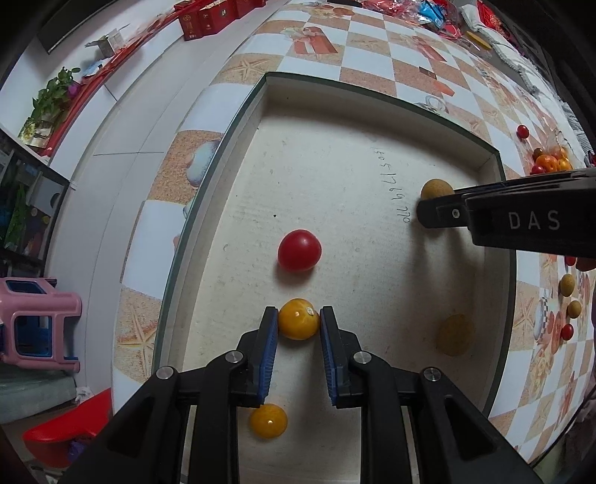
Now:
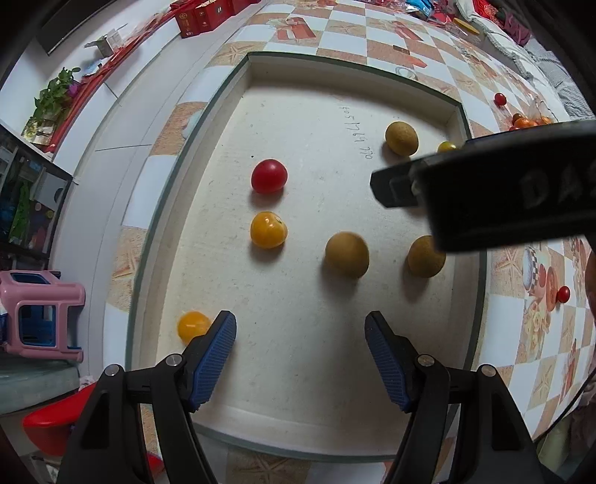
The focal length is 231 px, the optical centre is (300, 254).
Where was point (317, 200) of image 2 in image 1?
[351, 277]
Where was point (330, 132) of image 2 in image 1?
[365, 186]
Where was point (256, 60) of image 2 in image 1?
[274, 82]
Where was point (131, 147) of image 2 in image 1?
[130, 154]
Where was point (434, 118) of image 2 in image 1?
[467, 164]
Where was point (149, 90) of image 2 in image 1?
[149, 94]
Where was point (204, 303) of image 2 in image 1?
hidden
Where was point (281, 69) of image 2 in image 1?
[305, 97]
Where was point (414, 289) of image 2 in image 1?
[439, 362]
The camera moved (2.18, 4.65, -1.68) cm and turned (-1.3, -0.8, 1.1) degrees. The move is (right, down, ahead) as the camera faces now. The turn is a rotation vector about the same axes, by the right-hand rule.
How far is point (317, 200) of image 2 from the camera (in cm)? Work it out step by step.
Same point in image 1: (351, 277)
Lens distortion: small
With the camera's turn undone = (351, 277) rotated by (1.3, 0.8, -1.1) degrees = (355, 271)
Disparity in y = 271 − 200 = 71 px
Pixels from centre = 271 − 254 = 17 px
Depth = (focal length × move down − pixels from centre × move ahead) / disparity = (231 × 4.65 − 17 × (-1.68)) / 71 = (1074.15 − (-28.56)) / 71 = 1102.71 / 71 = 15.5 cm
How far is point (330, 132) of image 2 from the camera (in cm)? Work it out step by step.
Same point in image 1: (365, 186)
Lens distortion: too large to triangulate
Depth ≈ 16.4 cm
